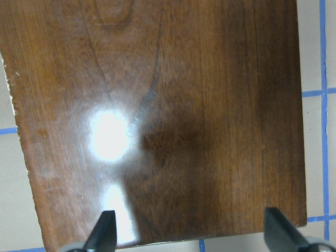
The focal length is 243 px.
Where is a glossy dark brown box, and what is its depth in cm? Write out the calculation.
Position in the image: (173, 105)
Edge pixels: (18, 126), (302, 112)
Size in pixels = sqrt((302 - 18)^2 + (126 - 112)^2) = 284 px
Real size ≈ 25.5 cm
Distance = focal length * real size / size in pixels = 243 * 25.5 / 284 = 21.8 cm
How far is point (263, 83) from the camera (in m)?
0.212
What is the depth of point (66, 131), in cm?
22.0
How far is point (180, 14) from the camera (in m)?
0.203
